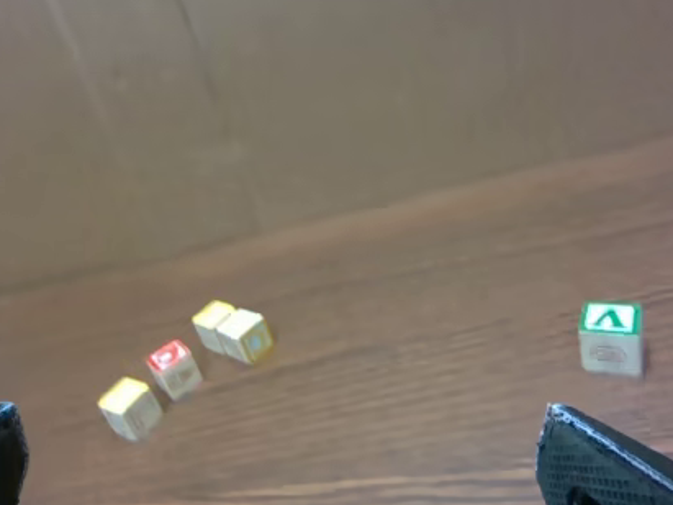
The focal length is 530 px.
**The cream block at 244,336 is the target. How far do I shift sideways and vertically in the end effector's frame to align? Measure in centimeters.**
2.9 centimeters to the left, then 17.7 centimeters down

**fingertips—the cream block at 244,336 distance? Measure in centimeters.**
33.4 centimeters

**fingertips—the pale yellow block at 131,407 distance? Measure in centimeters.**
32.5 centimeters

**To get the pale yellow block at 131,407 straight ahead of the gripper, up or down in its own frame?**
down

